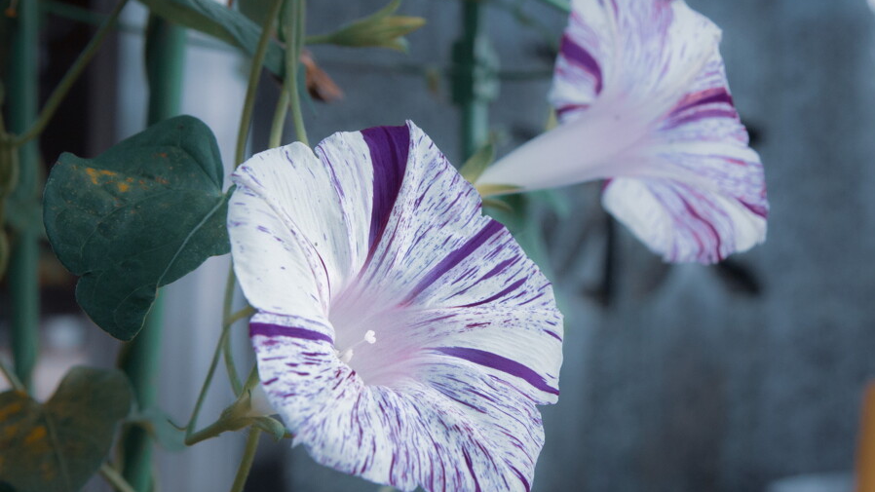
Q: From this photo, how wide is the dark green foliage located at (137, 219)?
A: 48 mm
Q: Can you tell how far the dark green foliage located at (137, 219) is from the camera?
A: 301 mm
